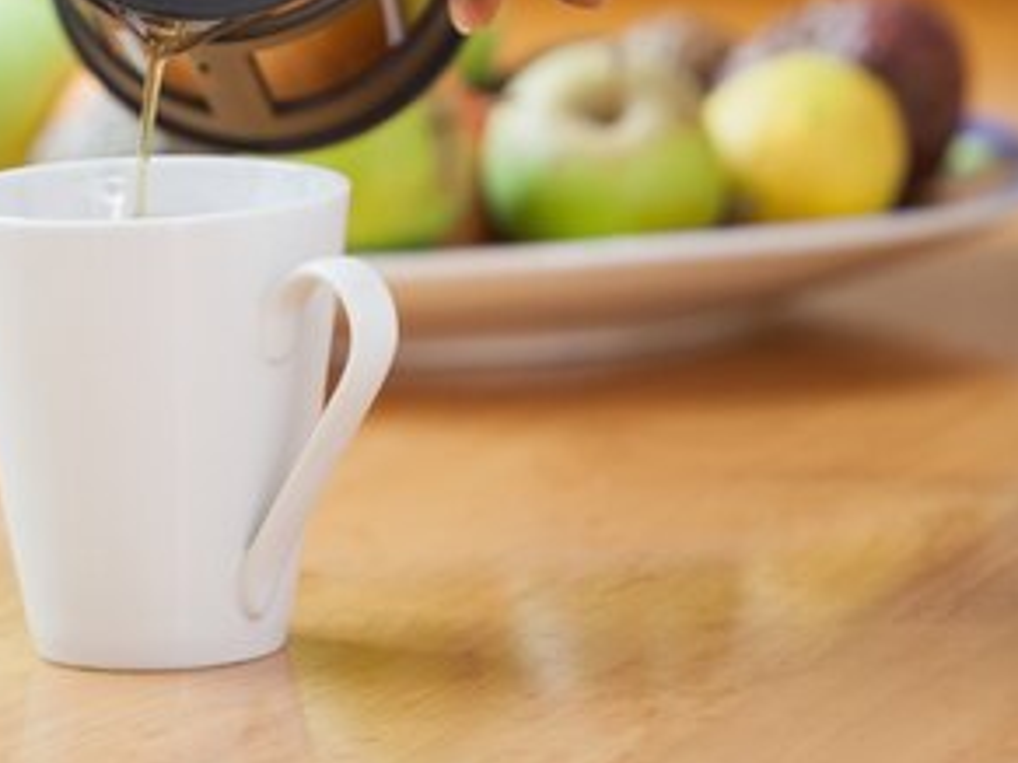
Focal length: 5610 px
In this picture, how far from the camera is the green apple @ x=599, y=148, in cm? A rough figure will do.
159

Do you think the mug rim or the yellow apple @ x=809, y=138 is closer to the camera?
mug rim

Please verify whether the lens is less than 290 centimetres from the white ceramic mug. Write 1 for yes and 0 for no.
1

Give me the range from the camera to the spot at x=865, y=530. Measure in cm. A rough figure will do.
139

